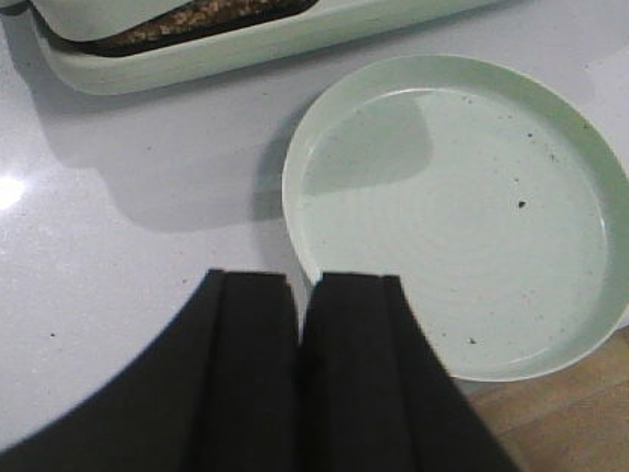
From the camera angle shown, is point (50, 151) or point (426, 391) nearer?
point (426, 391)

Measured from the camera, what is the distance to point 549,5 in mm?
464

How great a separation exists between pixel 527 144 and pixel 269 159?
144 mm

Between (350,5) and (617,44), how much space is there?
191mm

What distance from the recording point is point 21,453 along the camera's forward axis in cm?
7.1

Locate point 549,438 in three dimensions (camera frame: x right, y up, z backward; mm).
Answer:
(346, -294, -1139)

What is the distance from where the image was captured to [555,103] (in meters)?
0.41

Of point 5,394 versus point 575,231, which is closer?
point 5,394

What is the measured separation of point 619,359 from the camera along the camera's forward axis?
1.20m

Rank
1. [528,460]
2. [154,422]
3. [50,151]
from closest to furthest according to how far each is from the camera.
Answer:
[154,422]
[50,151]
[528,460]

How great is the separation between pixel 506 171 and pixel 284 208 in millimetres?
130

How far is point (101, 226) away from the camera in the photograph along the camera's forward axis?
364mm

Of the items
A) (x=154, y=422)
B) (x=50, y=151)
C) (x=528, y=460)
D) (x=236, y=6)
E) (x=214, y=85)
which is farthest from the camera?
(x=528, y=460)

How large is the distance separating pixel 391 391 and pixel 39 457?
0.04m

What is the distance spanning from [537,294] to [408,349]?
293 millimetres

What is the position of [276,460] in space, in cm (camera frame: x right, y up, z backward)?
(-0.4, -2.2, -7.7)

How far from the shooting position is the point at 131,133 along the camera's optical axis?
1.273ft

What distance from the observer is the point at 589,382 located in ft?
3.88

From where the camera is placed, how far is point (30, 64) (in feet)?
1.31

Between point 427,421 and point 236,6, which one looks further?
point 236,6

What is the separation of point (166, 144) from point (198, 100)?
33 mm

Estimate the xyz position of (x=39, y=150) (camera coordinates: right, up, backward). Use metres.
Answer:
(-0.141, 0.044, -0.378)

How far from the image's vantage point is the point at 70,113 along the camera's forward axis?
0.39 metres
